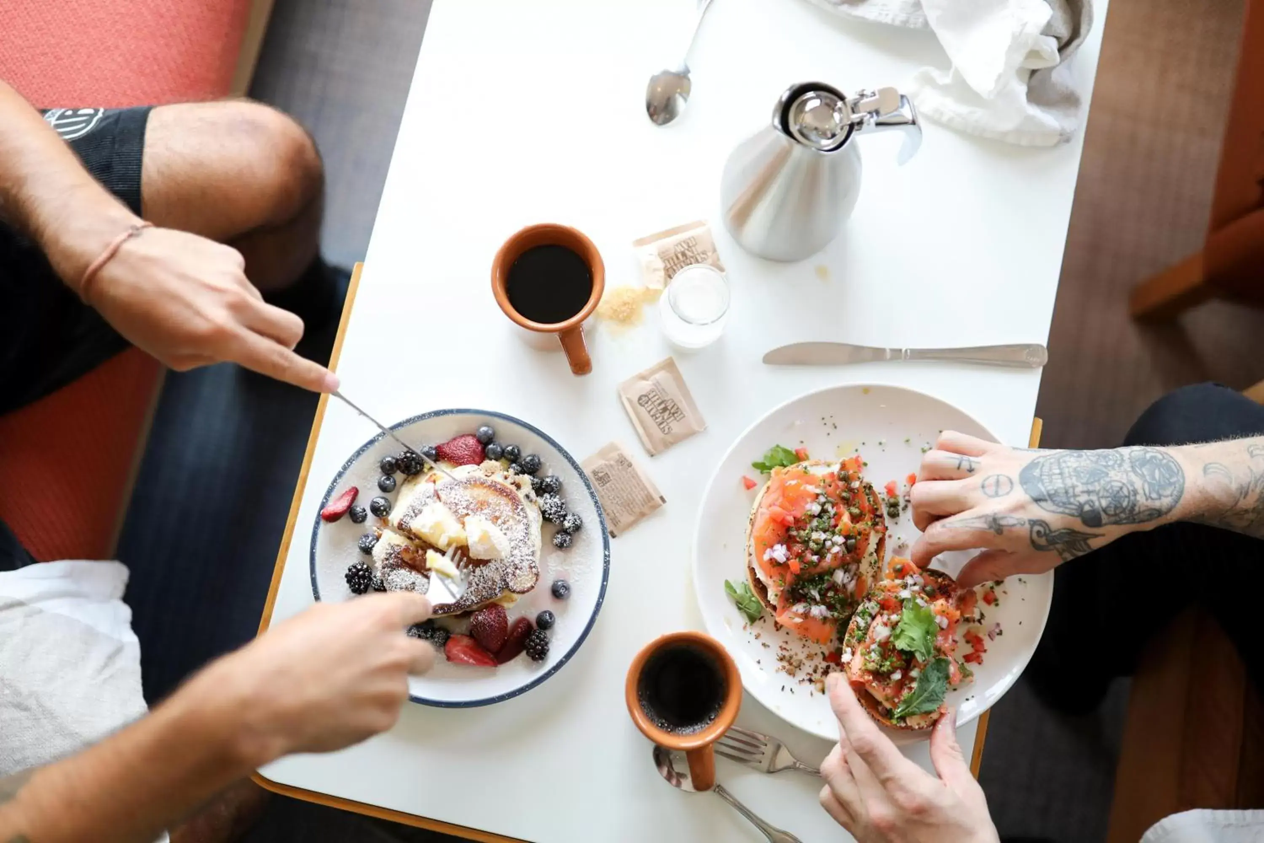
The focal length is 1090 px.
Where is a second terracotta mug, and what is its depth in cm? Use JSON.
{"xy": [685, 698], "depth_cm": 82.0}
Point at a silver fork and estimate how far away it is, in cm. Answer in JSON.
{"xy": [759, 752], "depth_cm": 83.7}
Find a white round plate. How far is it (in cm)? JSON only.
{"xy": [887, 457], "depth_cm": 87.7}
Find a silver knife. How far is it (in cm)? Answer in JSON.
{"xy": [875, 353], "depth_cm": 89.1}
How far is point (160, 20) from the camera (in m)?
1.076
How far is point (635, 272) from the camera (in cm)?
89.8
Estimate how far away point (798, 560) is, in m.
0.829
